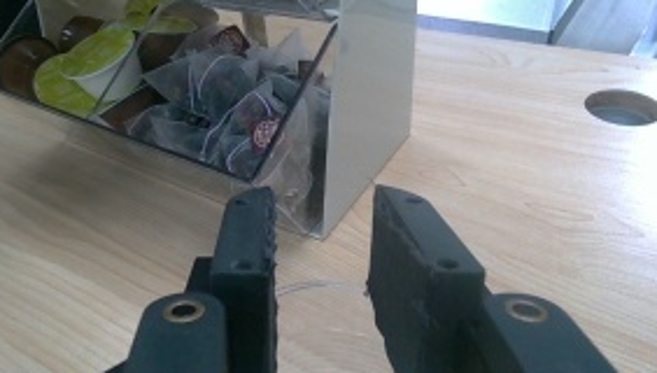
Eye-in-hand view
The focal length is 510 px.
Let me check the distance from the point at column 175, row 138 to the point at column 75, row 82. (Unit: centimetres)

Approximately 10.0 centimetres.

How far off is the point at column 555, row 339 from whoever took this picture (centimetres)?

It's roughly 6.7 centimetres from the lens.

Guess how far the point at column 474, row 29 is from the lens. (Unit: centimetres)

Around 188.8 centimetres.

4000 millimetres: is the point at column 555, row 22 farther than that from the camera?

no

